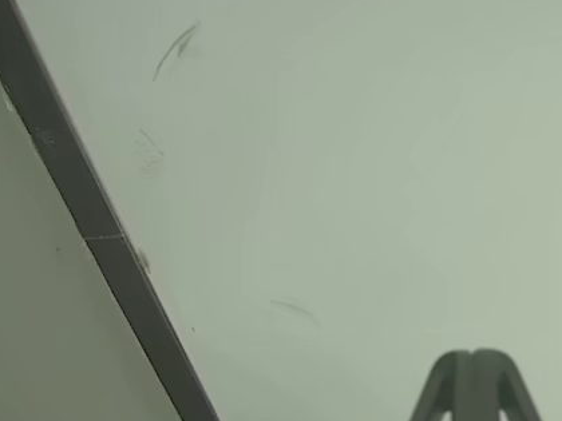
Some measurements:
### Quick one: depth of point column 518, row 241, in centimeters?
55.1 centimeters

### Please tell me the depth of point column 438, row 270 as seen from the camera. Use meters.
0.595 meters

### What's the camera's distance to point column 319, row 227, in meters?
0.621 meters

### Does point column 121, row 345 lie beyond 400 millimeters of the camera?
yes

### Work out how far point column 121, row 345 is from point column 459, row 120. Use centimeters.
42.6 centimeters

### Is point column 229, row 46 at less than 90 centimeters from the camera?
yes

